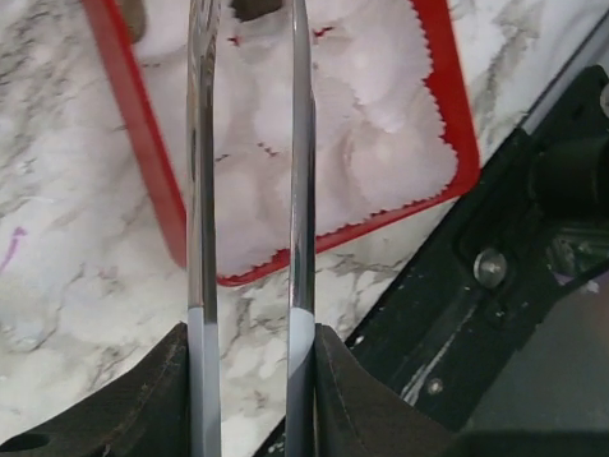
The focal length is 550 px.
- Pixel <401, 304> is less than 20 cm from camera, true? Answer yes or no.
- no
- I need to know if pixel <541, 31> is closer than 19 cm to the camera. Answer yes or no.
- no
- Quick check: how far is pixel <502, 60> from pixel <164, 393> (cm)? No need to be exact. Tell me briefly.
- Somewhere around 40 cm.
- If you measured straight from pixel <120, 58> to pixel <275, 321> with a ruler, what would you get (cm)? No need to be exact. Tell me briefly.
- About 18 cm apart.
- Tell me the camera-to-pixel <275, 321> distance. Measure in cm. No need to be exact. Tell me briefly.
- The camera is 35 cm from pixel <275, 321>.
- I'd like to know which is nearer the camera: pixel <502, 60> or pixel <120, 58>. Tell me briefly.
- Pixel <120, 58> is closer to the camera.
